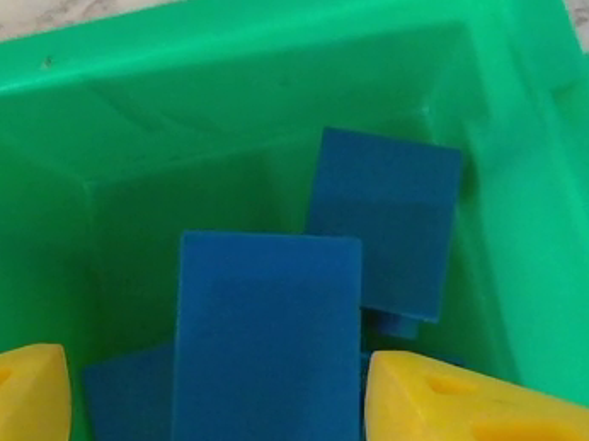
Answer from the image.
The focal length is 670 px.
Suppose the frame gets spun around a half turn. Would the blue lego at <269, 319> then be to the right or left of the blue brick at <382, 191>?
right
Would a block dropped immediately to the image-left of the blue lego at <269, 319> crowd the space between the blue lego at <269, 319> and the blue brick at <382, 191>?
no
